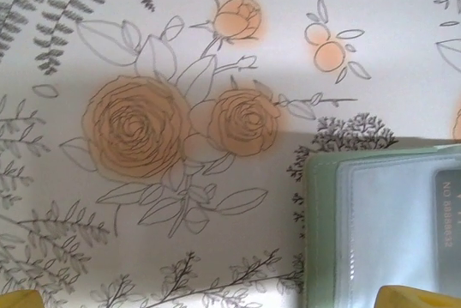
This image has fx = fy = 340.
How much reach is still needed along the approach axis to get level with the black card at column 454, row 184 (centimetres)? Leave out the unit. 4.4
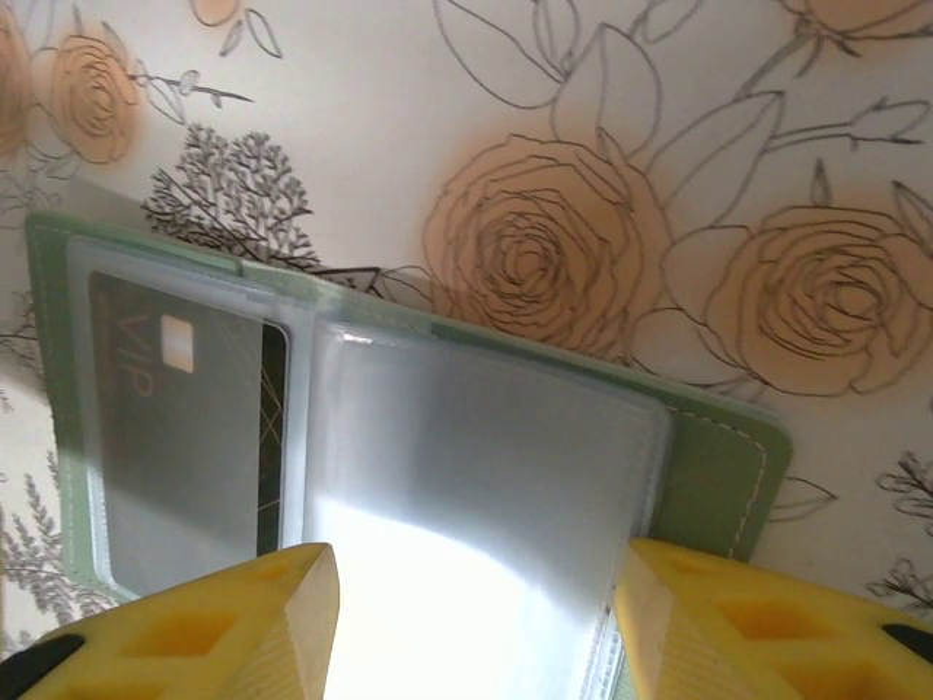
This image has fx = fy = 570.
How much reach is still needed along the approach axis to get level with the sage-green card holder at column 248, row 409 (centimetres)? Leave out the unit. 2.9
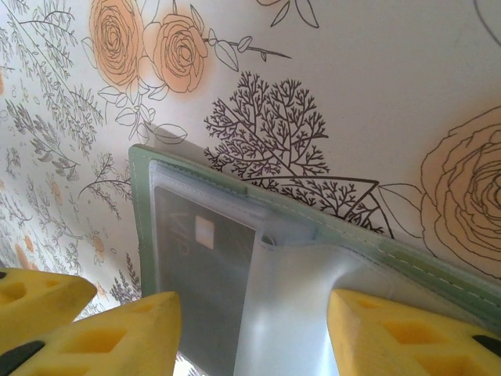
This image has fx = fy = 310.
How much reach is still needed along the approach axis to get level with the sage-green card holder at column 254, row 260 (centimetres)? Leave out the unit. 1.9
